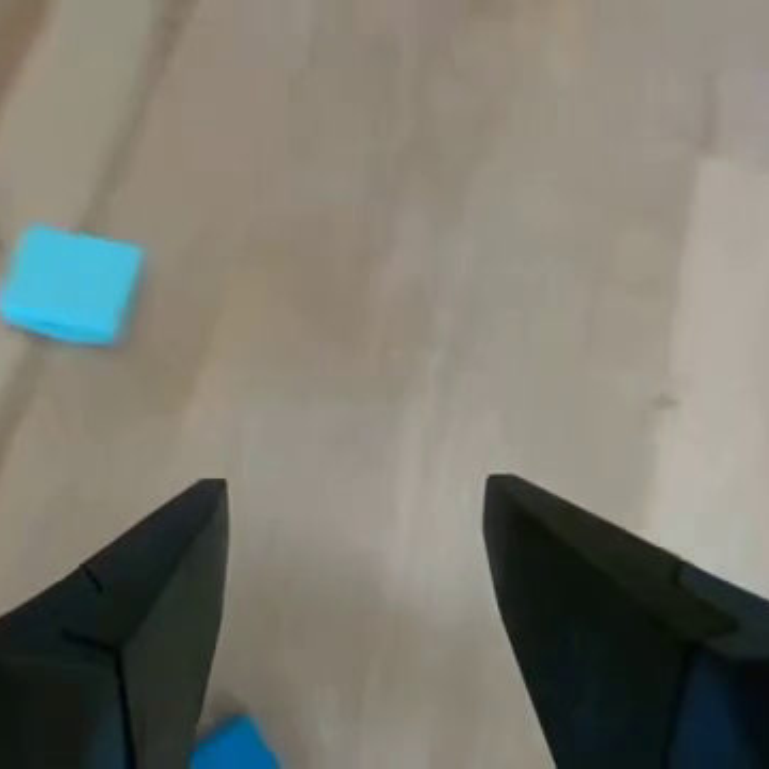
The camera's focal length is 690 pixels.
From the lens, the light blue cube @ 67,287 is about 19.8 cm away.
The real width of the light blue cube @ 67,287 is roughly 3.7 cm.
